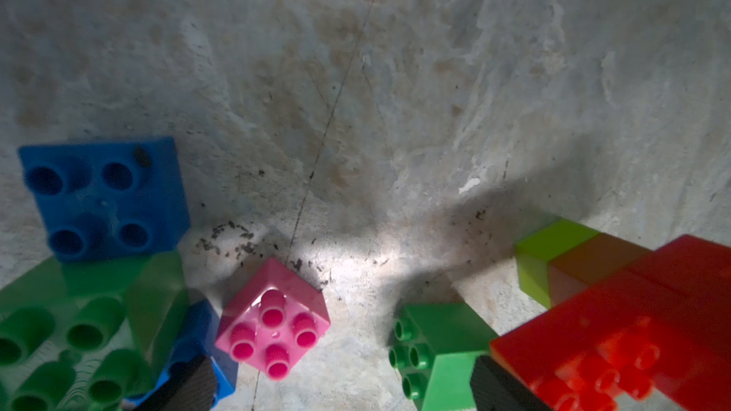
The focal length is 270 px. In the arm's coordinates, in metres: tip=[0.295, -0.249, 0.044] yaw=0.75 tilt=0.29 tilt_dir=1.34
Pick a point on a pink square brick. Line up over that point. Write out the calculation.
Pink square brick: at (274, 332)
Where the gripper would land: (330, 321)
Offset right in the picture ≈ -0.023 m
Offset up in the picture ≈ 0.001 m
Picture right, in the arm's axes = (cos(yaw), sin(yaw)) = (cos(0.75), sin(0.75)) = (0.732, 0.682)
Picture up, in the arm's axes = (-sin(yaw), cos(yaw)) = (-0.682, 0.732)
Move = offset right * picture right + offset up * picture up = -0.023 * (0.732, 0.682) + 0.001 * (-0.682, 0.732) = (-0.018, -0.015) m
New position = tip + move = (0.295, -0.249) + (-0.018, -0.015) = (0.277, -0.264) m
Distance to move = sqrt((-0.018)^2 + (-0.015)^2) = 0.023 m
Lined up before the move (within 0.02 m)? 0.023 >= 0.02, so no
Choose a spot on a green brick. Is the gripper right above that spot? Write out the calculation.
Green brick: at (442, 352)
Where the gripper would land: (330, 321)
Offset right in the picture ≈ 0.046 m
Offset up in the picture ≈ -0.014 m
Picture right, in the arm's axes = (cos(yaw), sin(yaw)) = (cos(0.75), sin(0.75)) = (0.732, 0.682)
Picture up, in the arm's axes = (-sin(yaw), cos(yaw)) = (-0.682, 0.732)
Move = offset right * picture right + offset up * picture up = 0.046 * (0.732, 0.682) + (-0.014) * (-0.682, 0.732) = (0.043, 0.021) m
New position = tip + move = (0.295, -0.249) + (0.043, 0.021) = (0.338, -0.228) m
Distance to move = sqrt(0.043^2 + 0.021^2) = 0.048 m
Lined up (within 0.02 m)? 0.048 >= 0.02, so no
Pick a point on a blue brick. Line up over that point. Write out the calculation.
Blue brick: at (105, 196)
Where the gripper would land: (330, 321)
Offset right in the picture ≈ -0.066 m
Offset up in the picture ≈ 0.056 m
Picture right, in the arm's axes = (cos(yaw), sin(yaw)) = (cos(0.75), sin(0.75)) = (0.732, 0.682)
Picture up, in the arm's axes = (-sin(yaw), cos(yaw)) = (-0.682, 0.732)
Move = offset right * picture right + offset up * picture up = -0.066 * (0.732, 0.682) + 0.056 * (-0.682, 0.732) = (-0.087, -0.004) m
New position = tip + move = (0.295, -0.249) + (-0.087, -0.004) = (0.208, -0.253) m
Distance to move = sqrt((-0.087)^2 + (-0.004)^2) = 0.087 m
Lined up before the move (within 0.02 m)? 0.087 >= 0.02, so no
